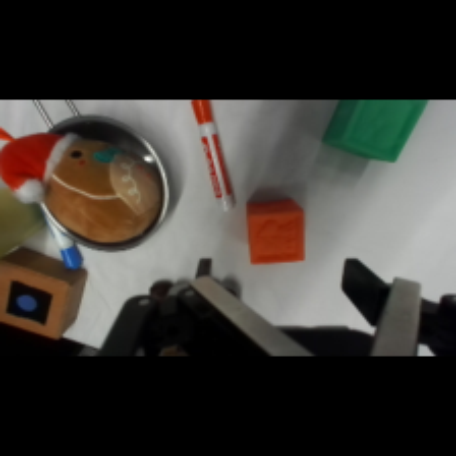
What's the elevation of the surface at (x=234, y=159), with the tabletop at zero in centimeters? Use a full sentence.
Measured up from the tabletop, the surface at (x=234, y=159) is at 0 cm.

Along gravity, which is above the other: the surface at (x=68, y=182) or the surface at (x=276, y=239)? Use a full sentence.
Of the surface at (x=68, y=182) and the surface at (x=276, y=239), the surface at (x=68, y=182) is higher.

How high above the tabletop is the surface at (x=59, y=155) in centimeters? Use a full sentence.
Relative to the tabletop, the height of the surface at (x=59, y=155) is 8 cm.

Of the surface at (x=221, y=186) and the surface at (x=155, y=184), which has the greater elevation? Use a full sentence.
Of the surface at (x=221, y=186) and the surface at (x=155, y=184), the surface at (x=155, y=184) is higher.

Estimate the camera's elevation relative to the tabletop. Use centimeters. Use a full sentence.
The camera is 29 cm above the tabletop.

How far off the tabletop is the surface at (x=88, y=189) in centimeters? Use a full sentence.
Relative to the tabletop, the height of the surface at (x=88, y=189) is 9 cm.

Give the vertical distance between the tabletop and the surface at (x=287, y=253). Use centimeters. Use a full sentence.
Relative to the tabletop, the height of the surface at (x=287, y=253) is 5 cm.

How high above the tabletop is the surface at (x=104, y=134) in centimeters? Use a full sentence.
Measured up from the tabletop, the surface at (x=104, y=134) is at 4 cm.

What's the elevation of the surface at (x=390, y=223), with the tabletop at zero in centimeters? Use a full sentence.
The surface at (x=390, y=223) is 0 cm above the tabletop.

